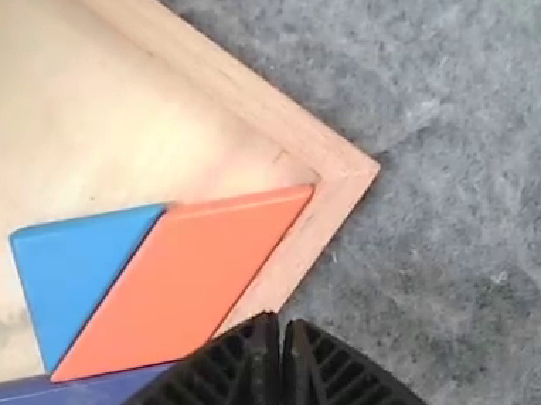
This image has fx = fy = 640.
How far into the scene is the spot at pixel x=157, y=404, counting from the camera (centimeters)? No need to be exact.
10 cm

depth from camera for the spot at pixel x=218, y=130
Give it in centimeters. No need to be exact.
15 cm

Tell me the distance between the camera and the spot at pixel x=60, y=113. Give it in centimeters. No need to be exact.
15 cm

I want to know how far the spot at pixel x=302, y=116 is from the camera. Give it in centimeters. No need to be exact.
15 cm

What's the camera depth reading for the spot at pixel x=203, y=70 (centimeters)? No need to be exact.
15 cm

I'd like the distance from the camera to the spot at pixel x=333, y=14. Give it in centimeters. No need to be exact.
15 cm

